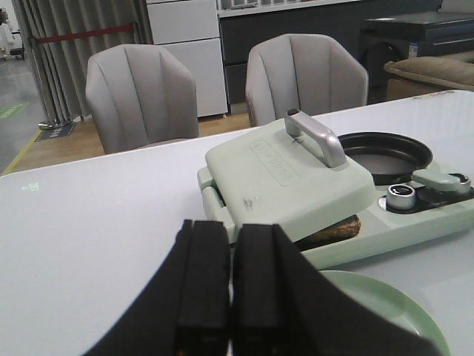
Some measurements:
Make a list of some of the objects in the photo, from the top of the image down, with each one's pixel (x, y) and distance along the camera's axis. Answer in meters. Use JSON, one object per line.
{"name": "brown cushion", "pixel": [441, 72], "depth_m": 1.615}
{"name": "beige chair", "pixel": [313, 74], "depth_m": 1.445}
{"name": "beige chair", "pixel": [137, 96], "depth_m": 1.712}
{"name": "black frying pan", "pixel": [390, 159], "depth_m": 0.602}
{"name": "light green sandwich maker", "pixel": [292, 172], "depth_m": 0.458}
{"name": "green plate", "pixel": [381, 298], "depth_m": 0.399}

